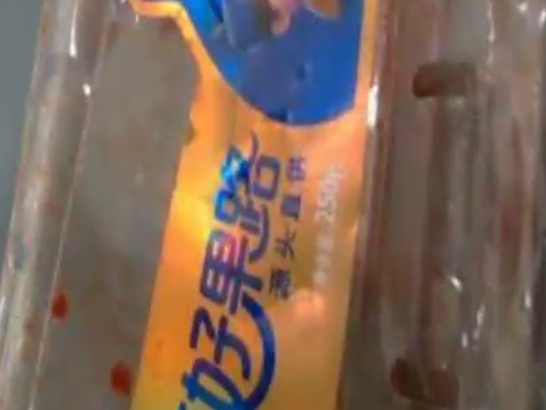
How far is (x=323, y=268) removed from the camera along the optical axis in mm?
103

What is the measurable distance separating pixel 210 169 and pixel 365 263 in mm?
31

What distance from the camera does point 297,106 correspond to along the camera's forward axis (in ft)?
0.36

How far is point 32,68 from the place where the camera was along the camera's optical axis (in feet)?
0.55

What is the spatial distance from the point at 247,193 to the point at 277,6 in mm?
27

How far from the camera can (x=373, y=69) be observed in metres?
0.11

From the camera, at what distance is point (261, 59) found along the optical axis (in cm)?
11.3

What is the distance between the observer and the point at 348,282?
102 mm

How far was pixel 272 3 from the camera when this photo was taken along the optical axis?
113 millimetres

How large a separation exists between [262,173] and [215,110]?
0.01m

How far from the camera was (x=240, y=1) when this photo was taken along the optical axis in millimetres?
116

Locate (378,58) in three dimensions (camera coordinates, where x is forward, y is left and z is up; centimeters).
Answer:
(10.6, -1.7, 1.9)

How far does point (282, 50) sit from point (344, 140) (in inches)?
0.70

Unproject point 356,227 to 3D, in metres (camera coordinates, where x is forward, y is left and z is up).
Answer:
(0.103, -0.013, -0.003)

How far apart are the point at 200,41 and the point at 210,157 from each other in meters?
0.02

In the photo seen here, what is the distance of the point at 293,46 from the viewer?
111 mm

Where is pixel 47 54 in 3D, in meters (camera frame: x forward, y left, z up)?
(0.164, 0.065, 0.032)
